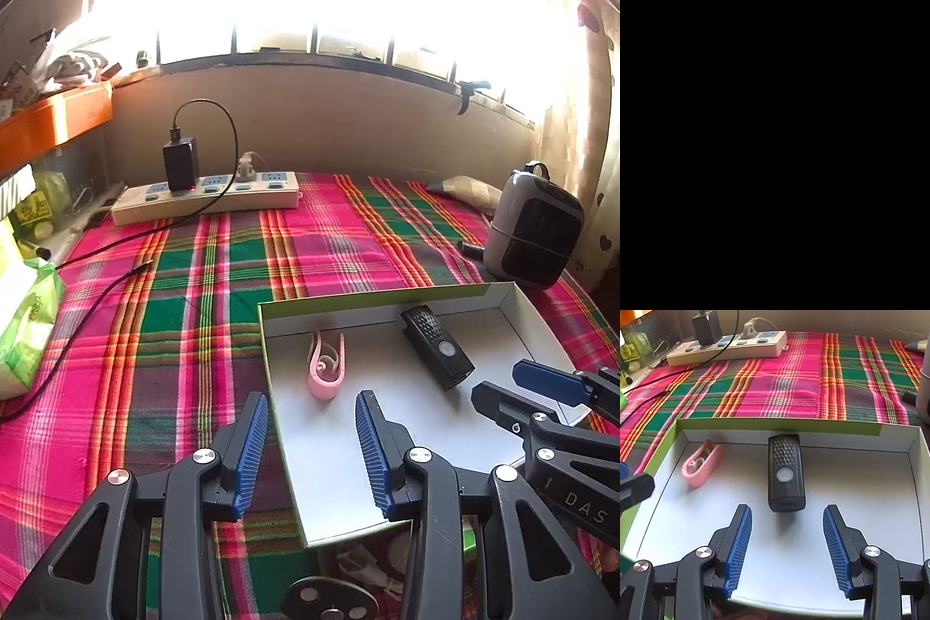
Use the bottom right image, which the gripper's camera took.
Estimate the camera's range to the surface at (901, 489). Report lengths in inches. About 6.3 in from the camera.
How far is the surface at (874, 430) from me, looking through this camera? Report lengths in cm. Roughly 16.8 cm.
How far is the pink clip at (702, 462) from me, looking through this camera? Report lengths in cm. Somewhere near 19.8 cm.
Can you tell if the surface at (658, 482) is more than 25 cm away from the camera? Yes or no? No
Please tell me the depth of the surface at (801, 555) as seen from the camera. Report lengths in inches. Somewhere near 5.7 in.
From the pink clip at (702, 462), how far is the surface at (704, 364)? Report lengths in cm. 25.9 cm or so.
